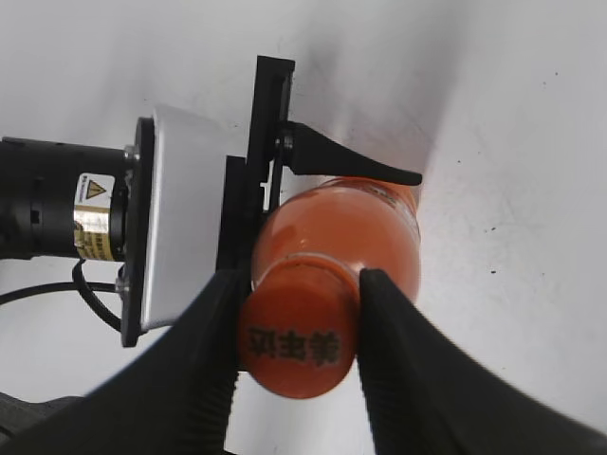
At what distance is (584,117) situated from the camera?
0.988ft

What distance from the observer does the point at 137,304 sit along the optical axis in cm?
15.1

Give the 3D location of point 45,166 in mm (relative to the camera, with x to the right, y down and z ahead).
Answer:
(-114, -19, 207)

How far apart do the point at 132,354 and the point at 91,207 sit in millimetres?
242

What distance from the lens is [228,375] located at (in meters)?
0.103

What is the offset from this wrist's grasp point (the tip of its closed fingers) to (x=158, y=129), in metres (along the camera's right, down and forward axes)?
(-0.043, -0.050, 0.019)

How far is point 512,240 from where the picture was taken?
32.0 cm

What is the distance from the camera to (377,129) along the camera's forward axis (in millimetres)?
332

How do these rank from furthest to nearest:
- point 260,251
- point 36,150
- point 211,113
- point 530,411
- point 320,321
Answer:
1. point 211,113
2. point 36,150
3. point 260,251
4. point 320,321
5. point 530,411

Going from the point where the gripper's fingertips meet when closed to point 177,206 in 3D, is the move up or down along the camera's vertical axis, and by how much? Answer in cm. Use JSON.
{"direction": "up", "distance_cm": 2.7}

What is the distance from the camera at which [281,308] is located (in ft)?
0.341

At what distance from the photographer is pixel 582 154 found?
304mm

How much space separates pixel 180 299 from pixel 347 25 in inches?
9.74

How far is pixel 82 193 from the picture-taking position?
20.5 cm

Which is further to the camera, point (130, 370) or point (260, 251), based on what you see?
point (260, 251)

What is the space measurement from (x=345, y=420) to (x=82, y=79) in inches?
13.56

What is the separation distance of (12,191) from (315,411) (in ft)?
0.888

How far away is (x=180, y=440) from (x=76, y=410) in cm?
1.5

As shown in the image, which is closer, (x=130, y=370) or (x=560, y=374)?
(x=130, y=370)

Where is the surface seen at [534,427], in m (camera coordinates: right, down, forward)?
(0.029, 0.027, 0.059)

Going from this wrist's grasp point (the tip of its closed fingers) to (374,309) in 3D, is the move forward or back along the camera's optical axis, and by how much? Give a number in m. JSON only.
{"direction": "back", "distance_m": 0.022}

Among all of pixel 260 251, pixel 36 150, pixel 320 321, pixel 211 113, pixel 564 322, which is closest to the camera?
pixel 320 321

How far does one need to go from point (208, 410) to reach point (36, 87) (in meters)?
0.398

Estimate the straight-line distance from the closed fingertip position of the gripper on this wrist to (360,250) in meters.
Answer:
0.033

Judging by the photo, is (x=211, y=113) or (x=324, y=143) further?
(x=211, y=113)

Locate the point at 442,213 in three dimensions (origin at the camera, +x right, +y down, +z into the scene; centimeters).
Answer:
(9.6, 0.2, 32.9)

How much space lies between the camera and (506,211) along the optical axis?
31.9 centimetres
